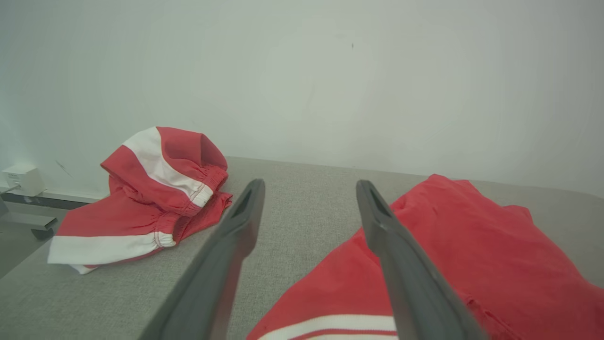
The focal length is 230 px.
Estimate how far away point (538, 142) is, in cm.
62.4
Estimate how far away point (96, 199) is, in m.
0.74
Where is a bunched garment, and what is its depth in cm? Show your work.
Pixel: (151, 199)
Opposite edges: (107, 157), (158, 250)
Span in pixels = √((158 - 107)² + (250 - 157)²) = 106 px
Real span ≈ 10.6 cm
Distance from the camera = focal length × real span / span in pixels = 230 × 10.6 / 106 = 23.0 cm
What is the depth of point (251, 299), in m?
0.21
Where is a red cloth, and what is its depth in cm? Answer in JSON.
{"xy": [472, 254], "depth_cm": 25.1}
